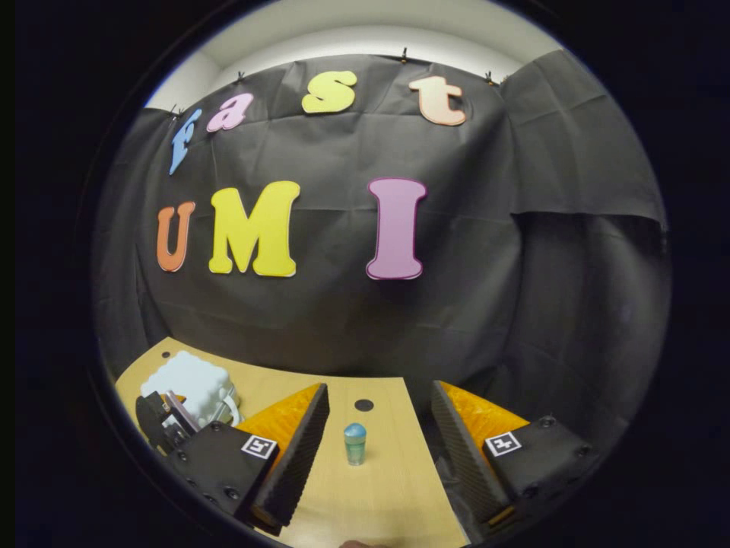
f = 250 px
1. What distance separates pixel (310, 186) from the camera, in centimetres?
About 71.3 centimetres
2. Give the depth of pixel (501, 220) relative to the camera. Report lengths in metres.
About 0.735 metres
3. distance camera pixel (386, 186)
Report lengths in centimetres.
About 70.5 centimetres
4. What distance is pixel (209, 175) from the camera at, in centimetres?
About 73.8 centimetres
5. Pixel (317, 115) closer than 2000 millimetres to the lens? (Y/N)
Y
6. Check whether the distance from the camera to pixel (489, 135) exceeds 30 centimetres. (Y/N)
Y
